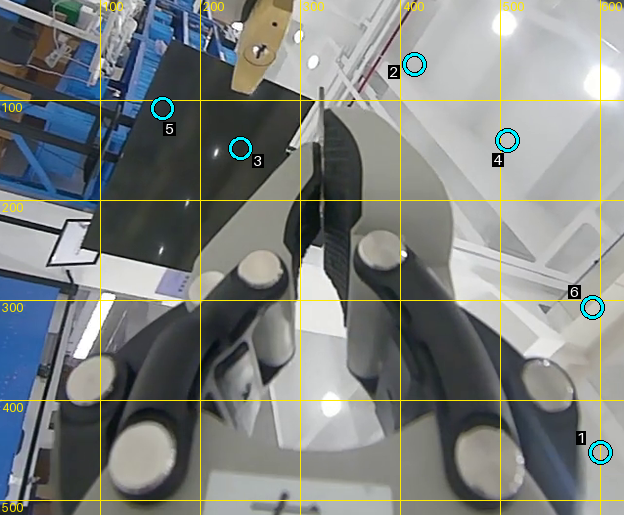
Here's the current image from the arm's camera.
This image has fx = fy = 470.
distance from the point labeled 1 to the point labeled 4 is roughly 7.0 ft
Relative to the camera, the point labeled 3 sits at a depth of 7.2 ft.
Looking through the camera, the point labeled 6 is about 8.8 ft away.
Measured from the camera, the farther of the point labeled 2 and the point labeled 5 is the point labeled 2.
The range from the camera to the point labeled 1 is 9.3 ft.
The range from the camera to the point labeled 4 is 11.9 ft.
